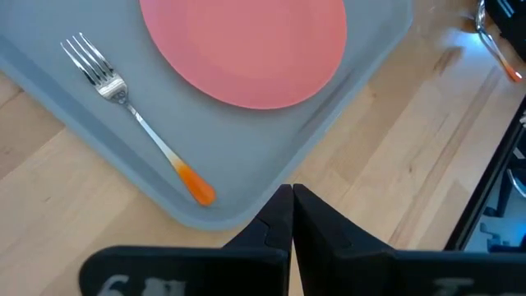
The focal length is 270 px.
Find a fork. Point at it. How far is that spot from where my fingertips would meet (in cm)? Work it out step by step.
Where the fingertips would meet: at (290, 197), depth: about 11.0 cm
Fork: at (101, 74), depth: about 26.4 cm
Ahead = object depth - fingertip depth = 26.4 - 11.0 = 15.4 cm
Right of the fingertips: about -17.4 cm
Down from the fingertips: about -9.6 cm
Straight-line distance = sqrt(ahead^2 + right^2 + down^2) = sqrt(15.4^2 + (-17.4)^2 + (-9.6)^2) = 25.1 cm
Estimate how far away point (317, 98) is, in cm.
34.5
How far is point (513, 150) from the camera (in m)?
0.472
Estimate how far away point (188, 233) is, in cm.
28.0
